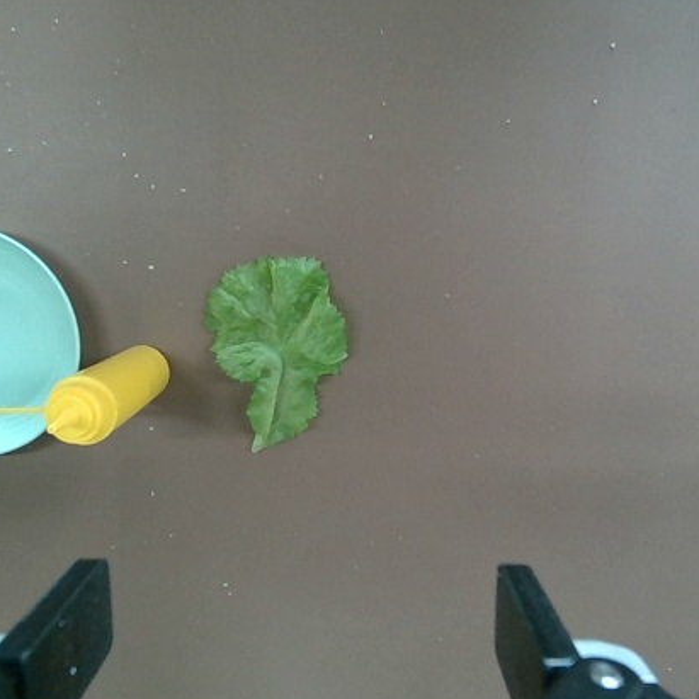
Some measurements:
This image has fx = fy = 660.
pre-approach TCP alignment for the green lettuce leaf at 274,323: Left: 5.2 centimeters; up: 2.7 centimeters.
depth at the yellow squeeze bottle at 94,400: 42.8 centimeters.
the green lettuce leaf at 274,323 along-axis offset from the jaw tips: 40.0 centimeters.
